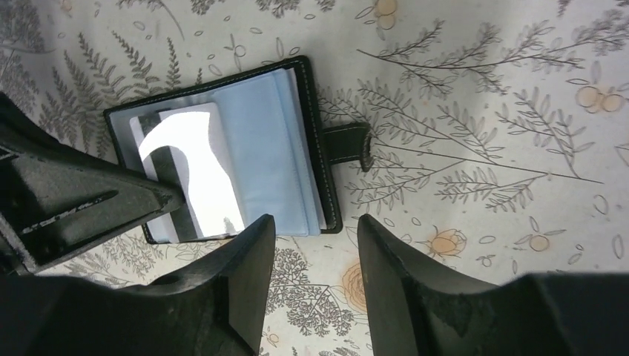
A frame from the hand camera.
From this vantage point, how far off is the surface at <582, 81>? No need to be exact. about 6 inches
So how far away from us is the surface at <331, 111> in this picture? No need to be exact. about 7 inches
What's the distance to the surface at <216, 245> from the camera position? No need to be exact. about 9 inches
